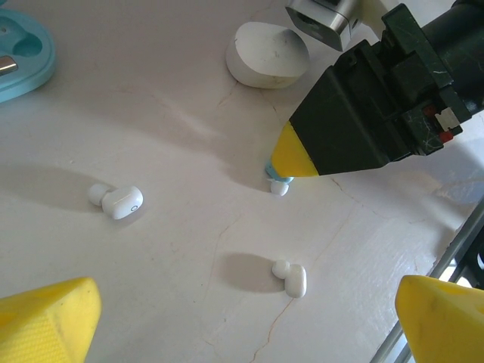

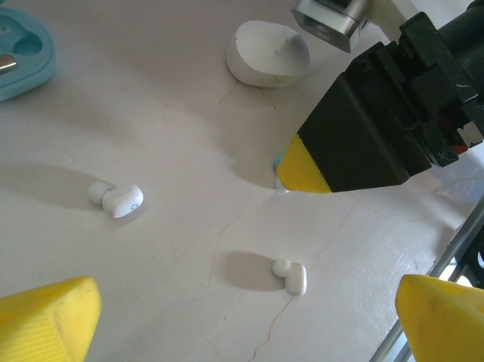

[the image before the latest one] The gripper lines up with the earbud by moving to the left.
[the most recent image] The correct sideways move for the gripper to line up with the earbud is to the left.
